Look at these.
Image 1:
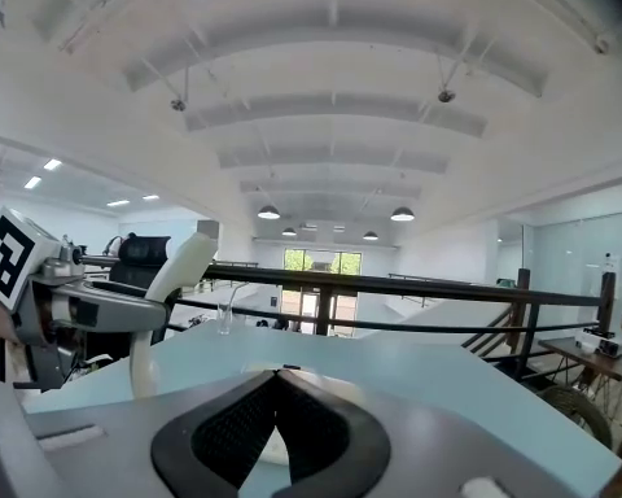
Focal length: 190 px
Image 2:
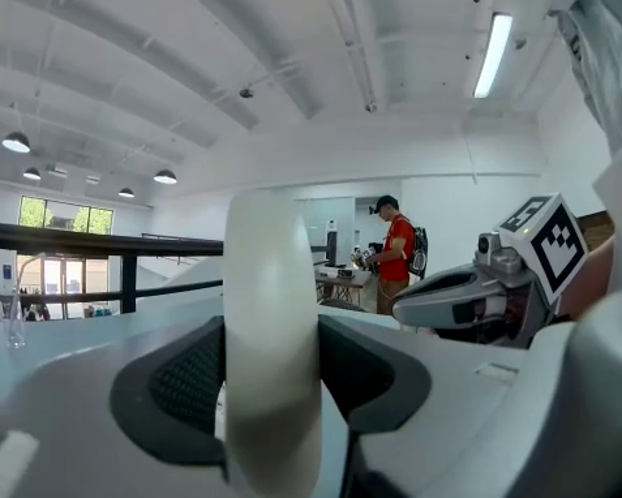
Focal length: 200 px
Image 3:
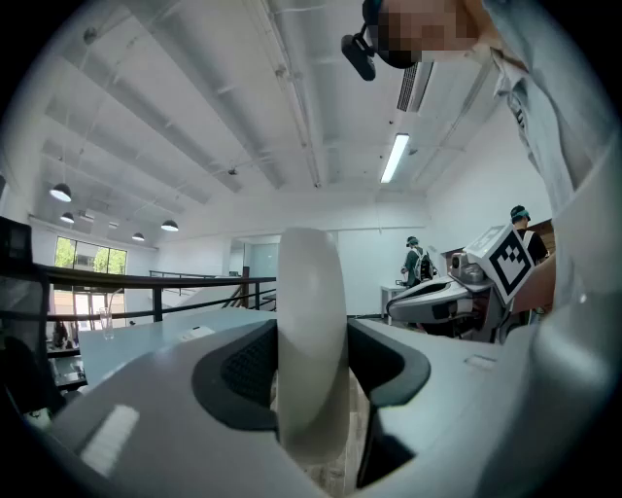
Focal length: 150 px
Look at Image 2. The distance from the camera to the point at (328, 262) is 3.04 m.
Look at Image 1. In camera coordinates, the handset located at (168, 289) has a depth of 0.15 m.
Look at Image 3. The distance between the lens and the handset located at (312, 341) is 0.08 m.
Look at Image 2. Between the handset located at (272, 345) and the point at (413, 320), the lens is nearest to the handset located at (272, 345).
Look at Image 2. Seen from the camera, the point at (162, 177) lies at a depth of 3.17 m.
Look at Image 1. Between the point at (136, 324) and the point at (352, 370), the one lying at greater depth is the point at (352, 370).
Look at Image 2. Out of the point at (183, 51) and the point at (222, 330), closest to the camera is the point at (222, 330).
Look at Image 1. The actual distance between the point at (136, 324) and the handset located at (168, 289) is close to 0.04 m.
